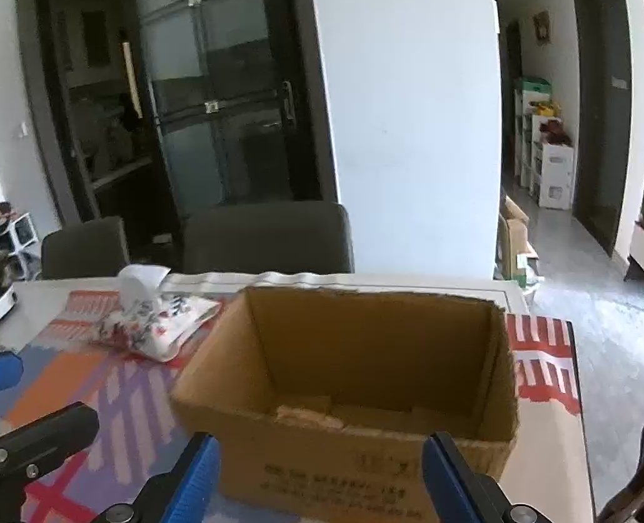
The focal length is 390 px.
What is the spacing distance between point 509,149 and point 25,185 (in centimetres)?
448.1

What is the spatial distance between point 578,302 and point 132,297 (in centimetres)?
206.5

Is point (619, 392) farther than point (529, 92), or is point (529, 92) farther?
point (529, 92)

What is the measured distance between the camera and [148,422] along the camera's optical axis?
409mm

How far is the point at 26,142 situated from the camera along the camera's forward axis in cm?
161.9

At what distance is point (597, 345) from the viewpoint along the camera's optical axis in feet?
4.674

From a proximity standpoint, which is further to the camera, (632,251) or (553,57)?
(553,57)

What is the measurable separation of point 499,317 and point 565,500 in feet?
0.629

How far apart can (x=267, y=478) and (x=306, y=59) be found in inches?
51.43

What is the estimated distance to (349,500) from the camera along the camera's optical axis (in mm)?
240

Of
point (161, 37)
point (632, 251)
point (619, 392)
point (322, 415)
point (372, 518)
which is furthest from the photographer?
point (632, 251)

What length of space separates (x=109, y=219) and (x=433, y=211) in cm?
107.7

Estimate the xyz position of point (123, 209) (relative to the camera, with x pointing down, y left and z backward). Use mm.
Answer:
(-397, 1307, -2322)

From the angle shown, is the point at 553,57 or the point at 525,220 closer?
the point at 525,220

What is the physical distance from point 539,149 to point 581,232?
0.935 metres

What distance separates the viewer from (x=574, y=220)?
9.231 feet

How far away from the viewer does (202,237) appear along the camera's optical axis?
81.0cm

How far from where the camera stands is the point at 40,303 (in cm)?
80.0

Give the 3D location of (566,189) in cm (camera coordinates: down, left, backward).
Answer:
(-75.6, -218.5, -295.6)

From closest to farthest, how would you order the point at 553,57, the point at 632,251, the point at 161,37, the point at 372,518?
the point at 372,518 < the point at 161,37 < the point at 632,251 < the point at 553,57

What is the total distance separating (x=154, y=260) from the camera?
2396 millimetres

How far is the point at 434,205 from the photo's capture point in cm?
136.7

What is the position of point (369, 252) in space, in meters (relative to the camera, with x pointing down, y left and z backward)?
(-0.036, -0.187, -1.510)
